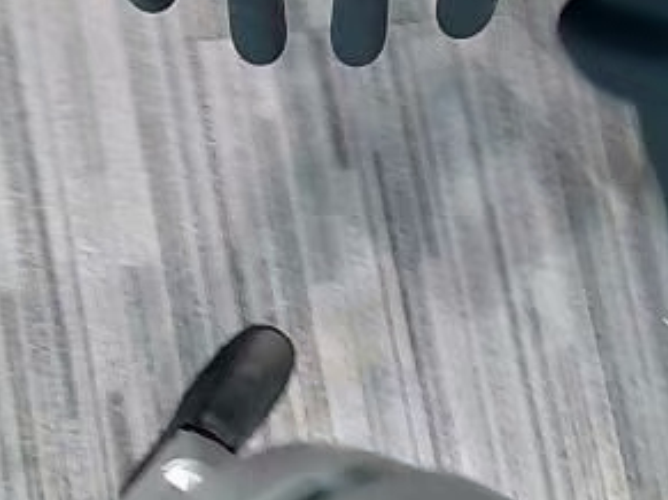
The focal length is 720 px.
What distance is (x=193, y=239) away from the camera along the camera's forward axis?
0.561 meters

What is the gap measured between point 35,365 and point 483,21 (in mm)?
460

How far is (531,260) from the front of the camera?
638 mm

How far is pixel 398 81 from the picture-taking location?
24.34 inches

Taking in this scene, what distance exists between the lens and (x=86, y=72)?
54.6 cm

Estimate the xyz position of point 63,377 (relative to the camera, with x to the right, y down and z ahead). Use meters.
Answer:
(-0.197, 0.092, 0.528)

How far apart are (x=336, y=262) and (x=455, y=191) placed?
125mm

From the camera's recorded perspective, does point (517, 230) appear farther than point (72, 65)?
Yes

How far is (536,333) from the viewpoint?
2.079 feet

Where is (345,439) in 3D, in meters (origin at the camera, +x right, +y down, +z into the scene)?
(0.010, 0.151, 0.582)

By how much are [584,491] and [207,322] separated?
357mm

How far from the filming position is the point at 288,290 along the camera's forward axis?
57.8 centimetres

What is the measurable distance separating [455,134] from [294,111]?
14.5cm

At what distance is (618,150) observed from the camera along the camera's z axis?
671 millimetres

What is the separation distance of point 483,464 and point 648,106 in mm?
586

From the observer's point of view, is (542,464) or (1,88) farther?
(542,464)

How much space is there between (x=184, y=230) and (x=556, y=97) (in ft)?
1.180

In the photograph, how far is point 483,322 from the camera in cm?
62.2

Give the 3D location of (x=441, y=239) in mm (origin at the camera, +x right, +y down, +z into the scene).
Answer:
(93, -10, 617)

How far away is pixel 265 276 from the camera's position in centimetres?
57.4
